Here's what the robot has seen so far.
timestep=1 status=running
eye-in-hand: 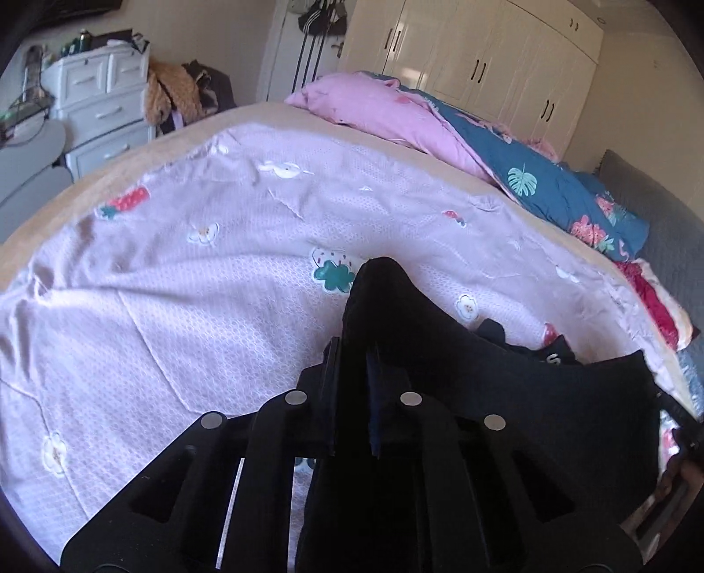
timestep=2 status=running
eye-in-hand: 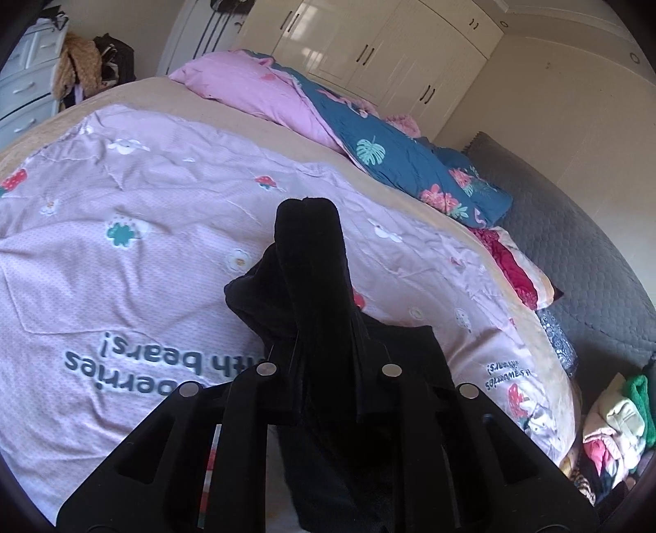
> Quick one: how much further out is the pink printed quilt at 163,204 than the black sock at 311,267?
8.0 inches.
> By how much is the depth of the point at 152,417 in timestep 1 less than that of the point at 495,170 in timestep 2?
54.5 inches.
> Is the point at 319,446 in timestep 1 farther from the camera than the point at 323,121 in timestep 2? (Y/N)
N.
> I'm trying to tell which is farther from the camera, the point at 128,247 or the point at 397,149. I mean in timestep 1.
The point at 397,149.
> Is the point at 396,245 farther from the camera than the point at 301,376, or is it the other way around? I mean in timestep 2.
The point at 396,245.
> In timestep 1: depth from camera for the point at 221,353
6.7 inches.
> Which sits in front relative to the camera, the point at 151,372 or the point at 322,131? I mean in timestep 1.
The point at 151,372.
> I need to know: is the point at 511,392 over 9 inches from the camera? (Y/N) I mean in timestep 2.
Y.
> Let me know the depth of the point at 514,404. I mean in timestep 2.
13.7 inches.
